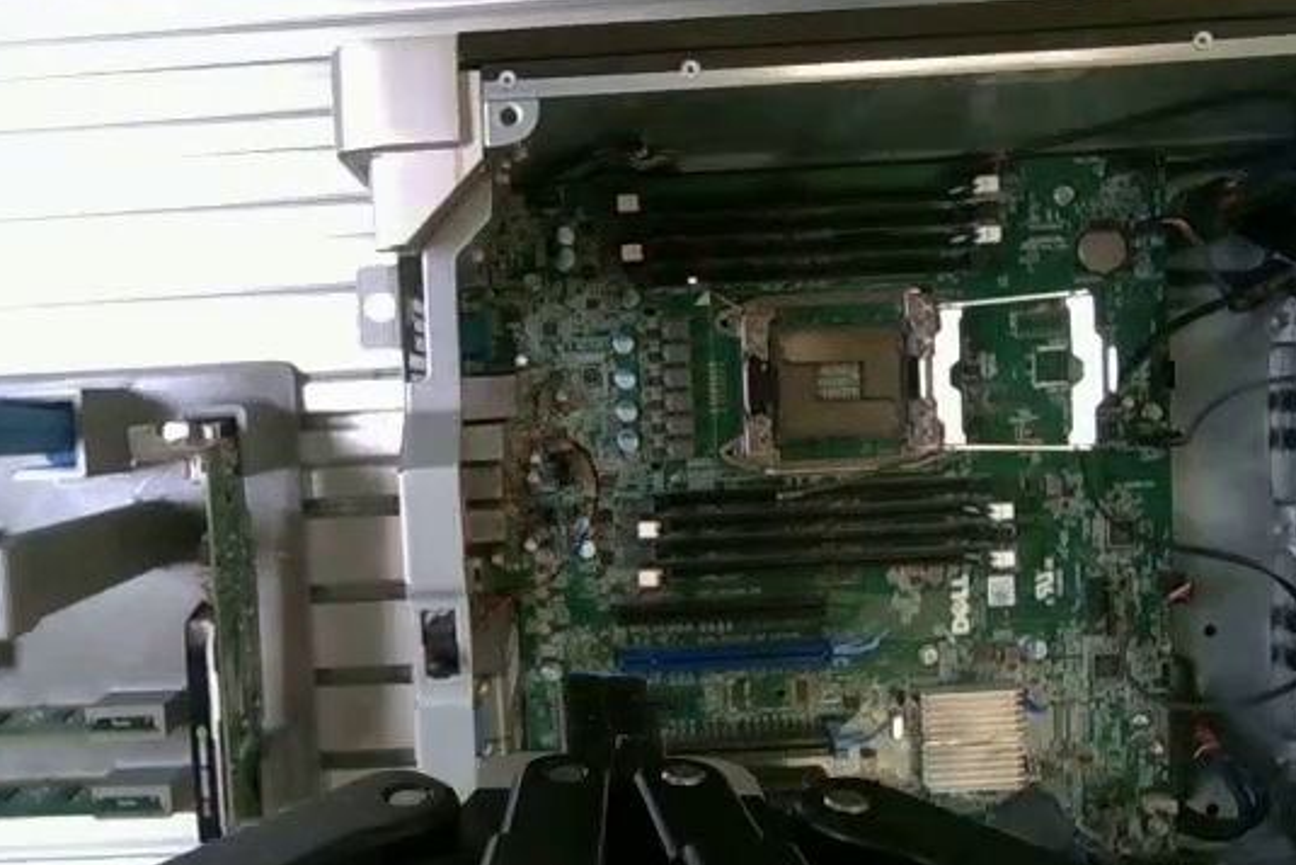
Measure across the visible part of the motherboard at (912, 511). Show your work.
Actual size ~ 28.7 cm
Edges: (501, 526), (1169, 502)
Size in pixels = sqrt((1169 - 501)**2 + (526 - 502)**2) = 668 px
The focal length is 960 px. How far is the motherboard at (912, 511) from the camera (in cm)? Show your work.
Distance = focal length * actual size / size in pixels = 960 * 28.7 / 668 = 41.2 cm
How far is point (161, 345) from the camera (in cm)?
43.7
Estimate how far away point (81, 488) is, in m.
0.435
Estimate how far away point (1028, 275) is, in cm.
40.2
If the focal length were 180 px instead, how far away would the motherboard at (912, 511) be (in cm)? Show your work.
Distance = focal length * actual size / size in pixels = 180 * 28.7 / 668 = 7.7 cm
